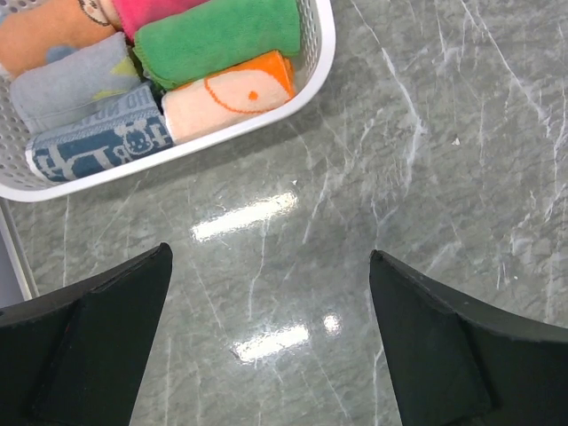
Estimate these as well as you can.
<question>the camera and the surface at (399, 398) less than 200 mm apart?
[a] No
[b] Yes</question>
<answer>b</answer>
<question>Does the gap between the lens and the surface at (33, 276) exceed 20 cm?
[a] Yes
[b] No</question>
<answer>a</answer>
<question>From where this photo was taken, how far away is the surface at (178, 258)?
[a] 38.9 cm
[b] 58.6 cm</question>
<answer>a</answer>
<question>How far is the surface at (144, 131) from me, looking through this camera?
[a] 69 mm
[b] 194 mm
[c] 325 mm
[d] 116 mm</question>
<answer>c</answer>
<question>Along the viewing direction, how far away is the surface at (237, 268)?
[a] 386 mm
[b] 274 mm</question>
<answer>a</answer>
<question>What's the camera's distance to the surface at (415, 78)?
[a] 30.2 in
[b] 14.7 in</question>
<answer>b</answer>
